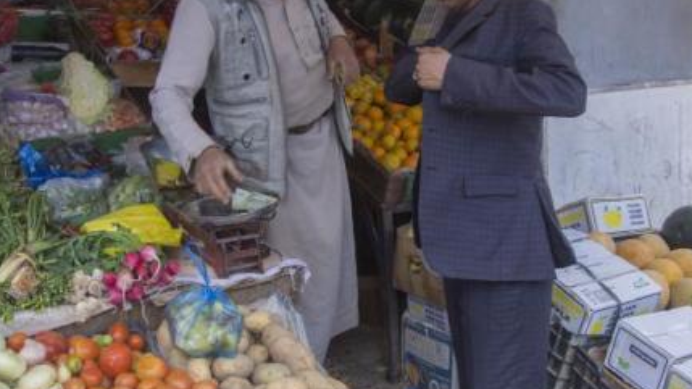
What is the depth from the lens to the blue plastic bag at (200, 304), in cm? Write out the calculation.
Edge pixels: (191, 247), (230, 356)
Physical span across the view ≈ 35.6 cm
Span in the image = sqrt((230 - 191)^2 + (356 - 247)^2) = 116 px
Focal length ≈ 1020 px
Depth = focal length * physical span / span in the image = 1020 * 35.6 / 116 = 313.0 cm
